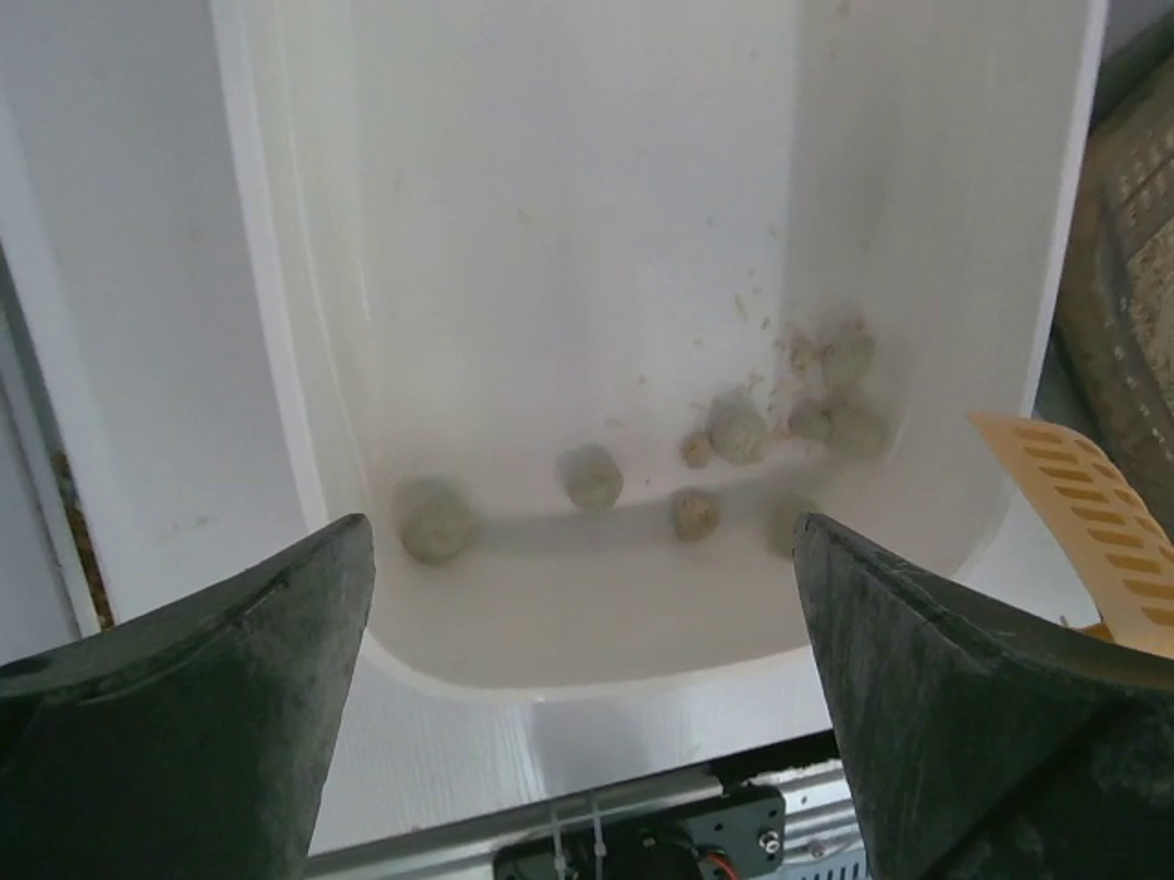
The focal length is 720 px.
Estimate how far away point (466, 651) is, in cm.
33.9
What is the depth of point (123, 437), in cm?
33.0
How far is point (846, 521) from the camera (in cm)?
42.9
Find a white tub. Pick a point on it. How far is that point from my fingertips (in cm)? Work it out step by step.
Where the fingertips would meet: at (581, 530), depth ≈ 14.9 cm
White tub: at (540, 224), depth ≈ 34.3 cm
Forward = object depth − fingertip depth = 34.3 − 14.9 = 19.4 cm
Right of the fingertips ≈ -2.3 cm
Down from the fingertips ≈ -12.3 cm
Total distance = √(forward² + right² + down²) = √(19.4² + (-2.3)² + (-12.3)²) = 23.1 cm
